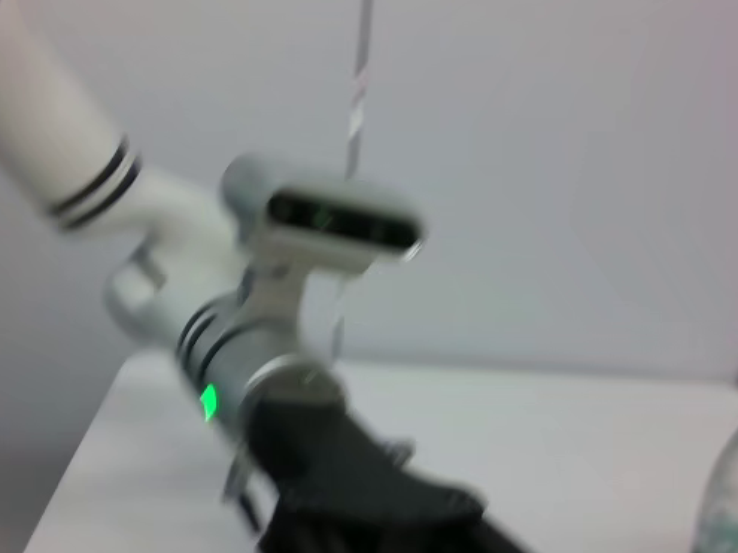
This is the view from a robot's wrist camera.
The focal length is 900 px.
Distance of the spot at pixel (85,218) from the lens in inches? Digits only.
19
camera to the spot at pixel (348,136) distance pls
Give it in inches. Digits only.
32
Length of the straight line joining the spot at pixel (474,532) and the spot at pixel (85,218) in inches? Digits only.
10
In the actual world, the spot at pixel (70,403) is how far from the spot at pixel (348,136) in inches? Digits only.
15
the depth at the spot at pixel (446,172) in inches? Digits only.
33
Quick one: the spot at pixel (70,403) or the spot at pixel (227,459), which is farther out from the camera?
spot at pixel (70,403)
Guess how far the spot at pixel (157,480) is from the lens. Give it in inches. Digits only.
24
